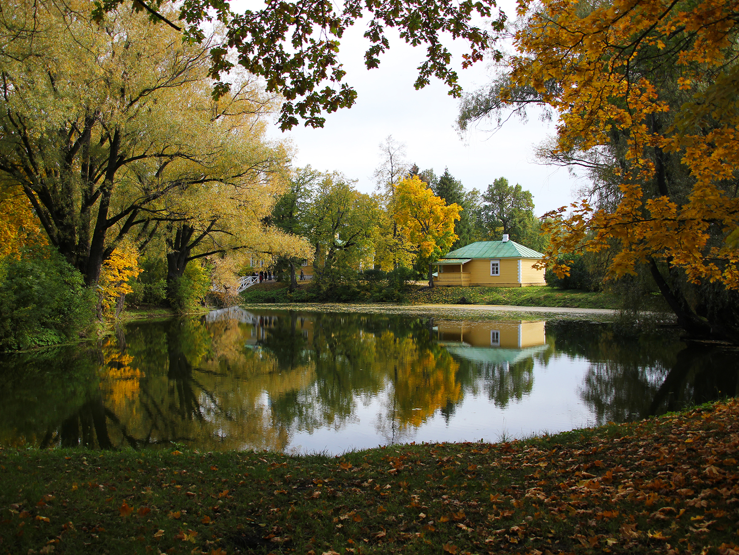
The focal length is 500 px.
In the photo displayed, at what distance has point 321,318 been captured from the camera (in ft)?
95.8

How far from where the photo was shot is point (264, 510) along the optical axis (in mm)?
4455

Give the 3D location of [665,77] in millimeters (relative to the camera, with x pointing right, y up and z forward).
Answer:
(7154, 4846, 12297)

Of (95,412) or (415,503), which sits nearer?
(415,503)

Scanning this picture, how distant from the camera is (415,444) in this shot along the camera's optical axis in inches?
288

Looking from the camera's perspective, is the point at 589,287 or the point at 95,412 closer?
the point at 95,412

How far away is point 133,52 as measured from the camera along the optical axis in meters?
15.3

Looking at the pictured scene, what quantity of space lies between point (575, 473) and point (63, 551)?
4.60 m

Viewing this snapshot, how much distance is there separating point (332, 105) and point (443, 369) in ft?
28.9

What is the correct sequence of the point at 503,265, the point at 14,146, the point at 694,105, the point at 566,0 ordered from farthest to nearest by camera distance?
the point at 503,265 > the point at 14,146 > the point at 566,0 > the point at 694,105

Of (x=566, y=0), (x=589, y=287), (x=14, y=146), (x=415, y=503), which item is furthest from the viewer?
(x=589, y=287)

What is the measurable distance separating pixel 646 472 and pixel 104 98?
16.5m

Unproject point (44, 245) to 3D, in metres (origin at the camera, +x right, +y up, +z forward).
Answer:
(-11.13, 1.08, 16.57)

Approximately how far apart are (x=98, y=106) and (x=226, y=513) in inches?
565

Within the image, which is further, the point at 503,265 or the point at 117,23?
the point at 503,265

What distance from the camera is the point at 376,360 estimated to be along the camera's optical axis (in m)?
14.9

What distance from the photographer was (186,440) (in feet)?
25.5

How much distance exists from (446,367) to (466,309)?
19.4m

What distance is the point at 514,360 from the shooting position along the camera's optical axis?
14853mm

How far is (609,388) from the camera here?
11.3 m

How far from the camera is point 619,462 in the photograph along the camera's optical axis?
535cm

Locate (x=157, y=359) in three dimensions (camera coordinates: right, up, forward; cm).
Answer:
(-646, -250, 1488)

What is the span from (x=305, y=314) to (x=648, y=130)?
22797mm
